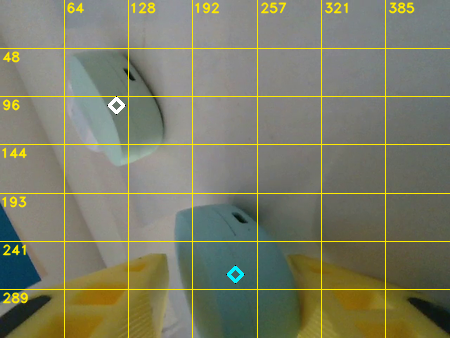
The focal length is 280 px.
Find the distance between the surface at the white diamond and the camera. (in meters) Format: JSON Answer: {"estimate_m": 0.117}
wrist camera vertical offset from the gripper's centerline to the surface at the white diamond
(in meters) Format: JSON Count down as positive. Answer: {"down_m": -0.044}
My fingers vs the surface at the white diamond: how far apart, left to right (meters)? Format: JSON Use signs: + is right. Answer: {"right_m": -0.047}
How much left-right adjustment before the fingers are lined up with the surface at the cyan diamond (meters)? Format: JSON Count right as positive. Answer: {"right_m": 0.002}
